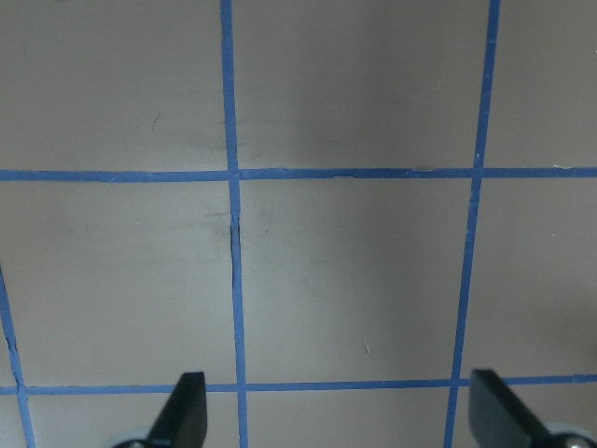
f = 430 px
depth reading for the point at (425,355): 18.8 inches.
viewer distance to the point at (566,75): 16.0 inches.
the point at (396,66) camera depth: 15.7 inches.
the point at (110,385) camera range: 18.7 inches.
